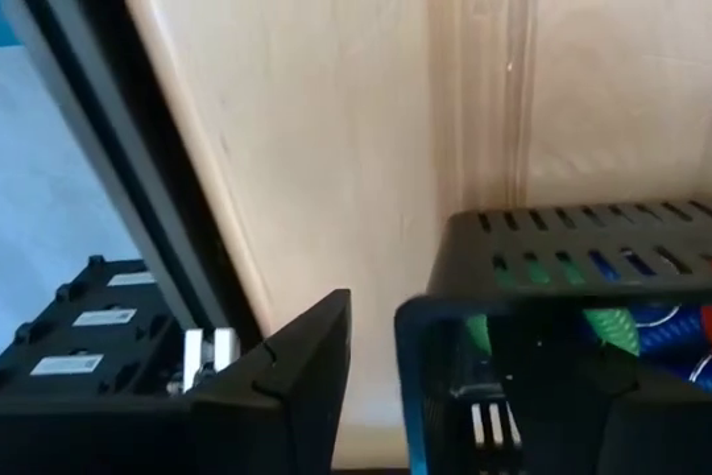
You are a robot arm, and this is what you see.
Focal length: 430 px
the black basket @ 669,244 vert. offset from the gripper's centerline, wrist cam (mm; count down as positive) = -21
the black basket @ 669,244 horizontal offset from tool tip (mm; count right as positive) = +52
